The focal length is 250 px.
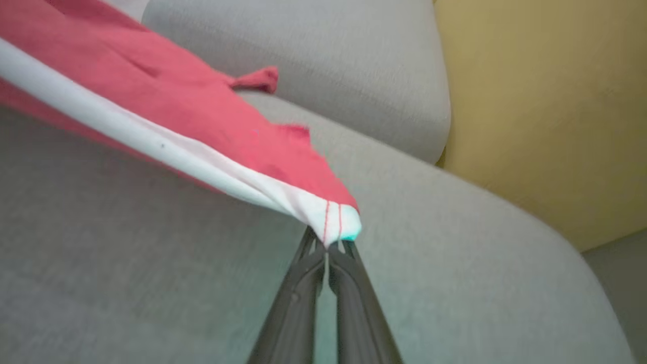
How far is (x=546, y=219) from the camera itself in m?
0.409

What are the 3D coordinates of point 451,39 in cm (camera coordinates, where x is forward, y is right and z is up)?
(66.3, 34.7, 44.4)

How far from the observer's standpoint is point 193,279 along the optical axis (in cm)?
12.7

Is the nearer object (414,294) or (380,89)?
(414,294)

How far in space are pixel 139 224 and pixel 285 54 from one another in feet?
1.105

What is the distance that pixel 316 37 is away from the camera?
39.4cm

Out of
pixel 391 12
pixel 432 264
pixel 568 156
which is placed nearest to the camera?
pixel 432 264

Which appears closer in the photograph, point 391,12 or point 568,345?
point 568,345

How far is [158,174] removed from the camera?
15.4cm

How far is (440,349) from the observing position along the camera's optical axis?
15.1cm

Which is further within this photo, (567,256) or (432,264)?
(567,256)

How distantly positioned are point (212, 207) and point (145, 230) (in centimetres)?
3.6

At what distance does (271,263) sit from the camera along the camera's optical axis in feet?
0.475

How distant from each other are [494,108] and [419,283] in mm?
386

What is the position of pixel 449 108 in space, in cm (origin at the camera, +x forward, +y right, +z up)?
(45.6, 23.2, 17.4)

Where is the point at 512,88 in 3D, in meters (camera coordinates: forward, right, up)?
(0.383, 0.298, 0.180)

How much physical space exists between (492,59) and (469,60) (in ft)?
0.289

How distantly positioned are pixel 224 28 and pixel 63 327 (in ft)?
1.341

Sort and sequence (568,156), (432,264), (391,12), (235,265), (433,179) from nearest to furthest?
1. (235,265)
2. (432,264)
3. (433,179)
4. (568,156)
5. (391,12)

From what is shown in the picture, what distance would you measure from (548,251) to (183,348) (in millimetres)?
341

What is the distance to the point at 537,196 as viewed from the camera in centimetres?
38.2

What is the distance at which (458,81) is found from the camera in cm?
54.6

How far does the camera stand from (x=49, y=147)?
0.462ft
